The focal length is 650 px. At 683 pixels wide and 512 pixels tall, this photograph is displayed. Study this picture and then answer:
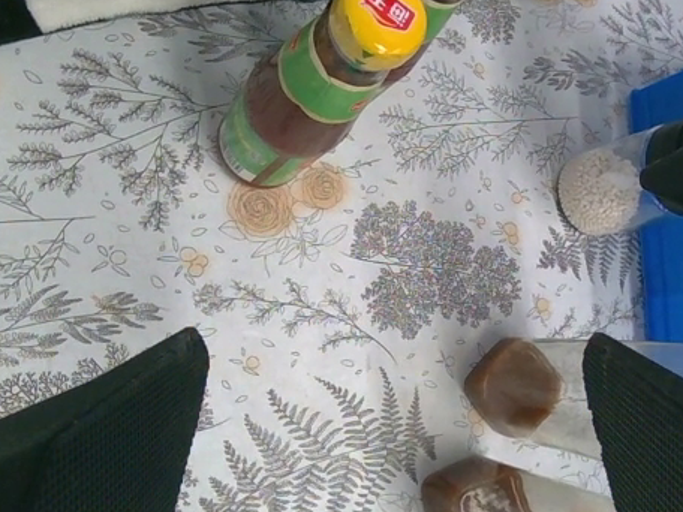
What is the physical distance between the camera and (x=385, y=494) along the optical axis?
1.311ft

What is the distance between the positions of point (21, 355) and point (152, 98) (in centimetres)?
15.5

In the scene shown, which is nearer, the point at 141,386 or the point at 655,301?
the point at 141,386

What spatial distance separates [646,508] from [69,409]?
96 millimetres

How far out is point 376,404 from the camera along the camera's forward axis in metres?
0.404

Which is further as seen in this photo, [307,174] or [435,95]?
[435,95]

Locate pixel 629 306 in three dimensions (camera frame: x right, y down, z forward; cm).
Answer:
(22.6, 3.9, 48.2)

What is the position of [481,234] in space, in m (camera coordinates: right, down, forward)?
(0.098, -0.015, 0.443)

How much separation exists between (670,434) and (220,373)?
0.304 meters

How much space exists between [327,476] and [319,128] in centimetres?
21.7

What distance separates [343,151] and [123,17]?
5.77 inches

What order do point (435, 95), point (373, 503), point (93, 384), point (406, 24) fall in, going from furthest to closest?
point (435, 95) > point (373, 503) > point (406, 24) > point (93, 384)

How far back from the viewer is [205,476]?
0.365 metres

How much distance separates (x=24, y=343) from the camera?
1.125 ft

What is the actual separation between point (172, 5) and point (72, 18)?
5.4 centimetres

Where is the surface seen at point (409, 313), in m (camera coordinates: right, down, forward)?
(0.045, 0.038, 0.418)

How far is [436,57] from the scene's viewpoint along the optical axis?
1.460ft

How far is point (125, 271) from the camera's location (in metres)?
0.363

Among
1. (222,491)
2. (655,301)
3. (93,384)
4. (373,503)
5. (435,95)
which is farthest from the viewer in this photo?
(655,301)

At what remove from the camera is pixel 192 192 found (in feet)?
1.243

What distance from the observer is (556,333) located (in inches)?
17.96

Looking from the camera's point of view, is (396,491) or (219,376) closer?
(219,376)

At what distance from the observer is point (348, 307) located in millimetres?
404
